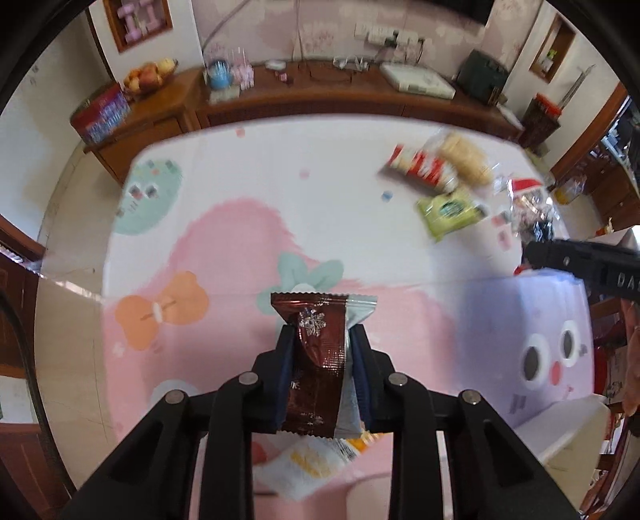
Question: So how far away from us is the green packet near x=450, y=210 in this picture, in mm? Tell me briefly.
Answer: I'd estimate 222 mm.

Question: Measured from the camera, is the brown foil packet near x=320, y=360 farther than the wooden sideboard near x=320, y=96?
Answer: nope

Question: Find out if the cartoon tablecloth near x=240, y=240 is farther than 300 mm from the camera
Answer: nope

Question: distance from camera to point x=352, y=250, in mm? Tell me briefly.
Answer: I'd estimate 220 mm.

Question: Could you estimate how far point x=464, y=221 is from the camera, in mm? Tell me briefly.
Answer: Roughly 221 mm from the viewpoint.

